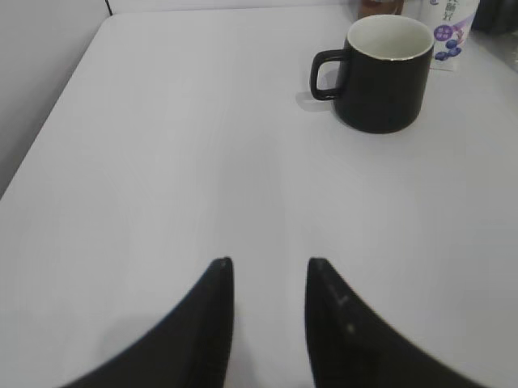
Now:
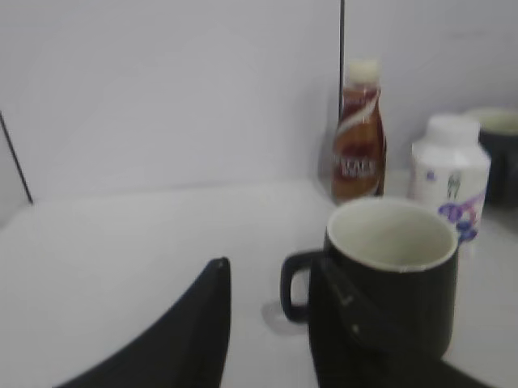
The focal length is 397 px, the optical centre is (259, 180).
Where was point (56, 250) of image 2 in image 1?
[142, 52]
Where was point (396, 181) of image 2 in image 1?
[415, 11]
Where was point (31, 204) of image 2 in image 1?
[112, 16]
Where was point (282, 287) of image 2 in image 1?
[312, 75]
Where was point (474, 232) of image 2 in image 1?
[459, 49]
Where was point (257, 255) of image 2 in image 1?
[293, 62]
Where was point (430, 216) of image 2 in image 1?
[421, 28]
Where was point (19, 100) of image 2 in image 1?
out of view
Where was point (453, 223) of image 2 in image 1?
[444, 41]
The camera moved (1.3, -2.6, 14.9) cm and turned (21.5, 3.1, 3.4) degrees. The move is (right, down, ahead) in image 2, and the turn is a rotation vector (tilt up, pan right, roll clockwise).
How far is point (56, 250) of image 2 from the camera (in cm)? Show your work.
Same point in image 1: (142, 52)
Lens distortion: small
Corrected for the turn = (142, 52) rotated by (-21.5, -3.1, -3.4) degrees = (121, 212)
Shift in x = 121 − 56 = 65 px
Pixels from centre = 121 − 259 = -138 px
Depth = (focal length × move right − pixels from centre × move ahead) ÷ shift = (397 × 1.3 − (-138) × 14.9) ÷ 65 = (516.1 − (-2056.2)) ÷ 65 = 2572.3 ÷ 65 = 39.6 cm
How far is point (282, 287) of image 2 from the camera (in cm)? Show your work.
Same point in image 1: (312, 75)
Lens distortion: small
Corrected for the turn = (312, 75) rotated by (-21.5, -3.1, -3.4) degrees = (287, 224)
Shift in y = 224 − 287 = -63 px
Pixels from centre = 224 − 180 = 44 px
Depth = (focal length × move down − pixels from centre × move ahead) ÷ shift = (397 × (-2.6) − 44 × 14.9) ÷ (-63) = (-1032.2 − 655.6) ÷ (-63) = -1687.8 ÷ (-63) = 26.8 cm
